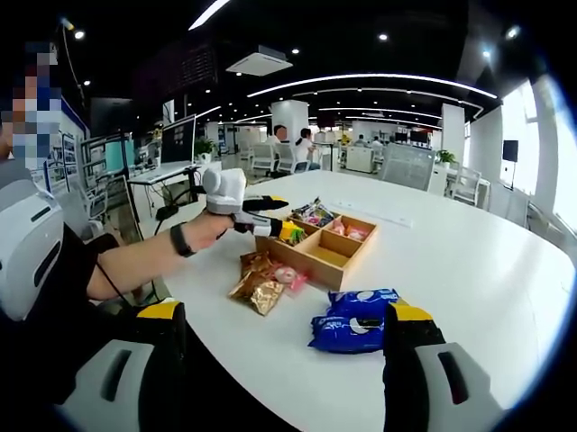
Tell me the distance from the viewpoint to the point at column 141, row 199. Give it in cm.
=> 151.8 centimeters.
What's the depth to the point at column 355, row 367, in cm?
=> 16.6 centimeters.
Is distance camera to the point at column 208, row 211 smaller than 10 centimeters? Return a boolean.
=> False
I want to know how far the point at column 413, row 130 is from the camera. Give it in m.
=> 4.617 meters.
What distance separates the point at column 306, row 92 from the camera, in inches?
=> 190.4 inches.
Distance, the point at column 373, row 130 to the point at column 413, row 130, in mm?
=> 1435 millimeters.
